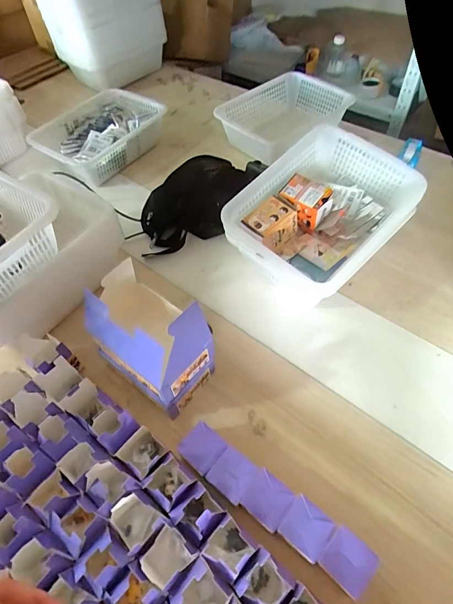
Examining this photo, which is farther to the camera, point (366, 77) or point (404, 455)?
point (366, 77)

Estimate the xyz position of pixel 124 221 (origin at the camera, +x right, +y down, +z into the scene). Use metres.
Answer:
(-0.241, -0.191, 0.876)

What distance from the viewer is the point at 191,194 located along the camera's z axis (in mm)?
962

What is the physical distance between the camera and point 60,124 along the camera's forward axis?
1.055 metres

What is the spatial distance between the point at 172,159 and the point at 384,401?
0.942 meters

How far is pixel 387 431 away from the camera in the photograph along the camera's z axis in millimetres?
620

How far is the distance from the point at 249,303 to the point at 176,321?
0.272 m

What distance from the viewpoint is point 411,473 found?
0.578 meters

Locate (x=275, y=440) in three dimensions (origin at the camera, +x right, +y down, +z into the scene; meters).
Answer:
(0.083, 0.235, 0.625)

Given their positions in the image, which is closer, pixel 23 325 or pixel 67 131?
pixel 23 325

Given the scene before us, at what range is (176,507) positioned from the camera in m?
0.519

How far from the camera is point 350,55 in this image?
165.1 centimetres

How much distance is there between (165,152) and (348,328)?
80.5cm

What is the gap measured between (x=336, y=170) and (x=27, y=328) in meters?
0.736

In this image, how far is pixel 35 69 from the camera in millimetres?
1447

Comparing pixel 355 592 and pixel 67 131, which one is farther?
pixel 67 131

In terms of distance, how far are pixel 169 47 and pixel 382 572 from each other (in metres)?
2.015

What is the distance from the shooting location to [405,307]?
2.498ft

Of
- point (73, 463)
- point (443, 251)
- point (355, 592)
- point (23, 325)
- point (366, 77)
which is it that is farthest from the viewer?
point (366, 77)

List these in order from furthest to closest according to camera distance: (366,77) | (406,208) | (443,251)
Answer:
(366,77)
(443,251)
(406,208)

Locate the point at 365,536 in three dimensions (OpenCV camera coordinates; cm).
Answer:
(20.6, 34.8, 54.8)

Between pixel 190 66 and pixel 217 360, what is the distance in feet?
5.176

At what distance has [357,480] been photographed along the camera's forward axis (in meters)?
0.581
